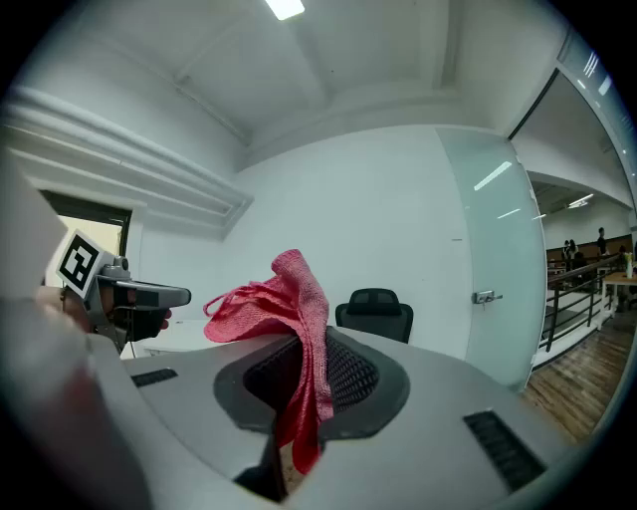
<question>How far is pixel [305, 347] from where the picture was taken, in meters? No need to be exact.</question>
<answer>0.09 meters.</answer>
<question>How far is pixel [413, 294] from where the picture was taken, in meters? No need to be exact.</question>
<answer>0.95 meters.</answer>
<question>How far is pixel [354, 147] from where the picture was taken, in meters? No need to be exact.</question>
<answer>1.22 meters.</answer>
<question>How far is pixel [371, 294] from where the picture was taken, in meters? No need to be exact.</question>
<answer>0.95 meters.</answer>
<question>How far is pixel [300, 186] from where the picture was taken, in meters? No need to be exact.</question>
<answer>1.37 meters.</answer>
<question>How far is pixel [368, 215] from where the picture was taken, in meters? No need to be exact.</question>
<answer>1.12 meters.</answer>
